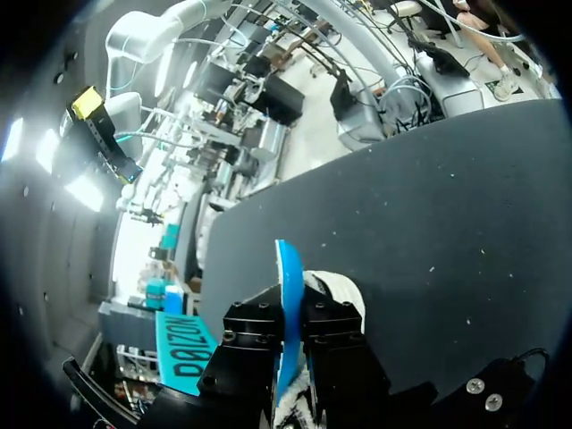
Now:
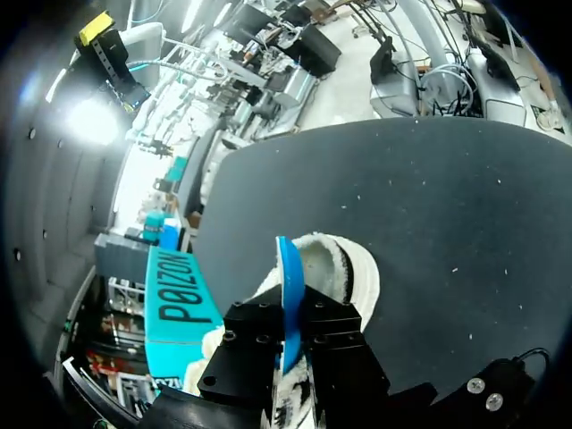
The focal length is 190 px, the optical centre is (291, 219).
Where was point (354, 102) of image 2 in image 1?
[325, 142]
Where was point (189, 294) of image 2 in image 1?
[202, 352]
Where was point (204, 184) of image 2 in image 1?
[199, 249]
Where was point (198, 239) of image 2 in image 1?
[202, 302]
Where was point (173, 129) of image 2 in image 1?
[161, 196]
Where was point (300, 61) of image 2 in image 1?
[268, 112]
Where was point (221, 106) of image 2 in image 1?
[202, 169]
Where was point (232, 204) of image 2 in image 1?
[228, 263]
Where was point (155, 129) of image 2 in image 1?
[144, 197]
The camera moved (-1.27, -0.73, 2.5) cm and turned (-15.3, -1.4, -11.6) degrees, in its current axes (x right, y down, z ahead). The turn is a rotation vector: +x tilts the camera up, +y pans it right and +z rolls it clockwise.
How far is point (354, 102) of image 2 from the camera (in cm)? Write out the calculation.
In image 1: (325, 142)
Lens distortion: too large to triangulate
Depth by eye ≈ 119.2 cm
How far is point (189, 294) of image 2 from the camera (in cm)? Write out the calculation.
In image 1: (202, 352)
Lens distortion: too large to triangulate
Depth by eye ≈ 34.8 cm
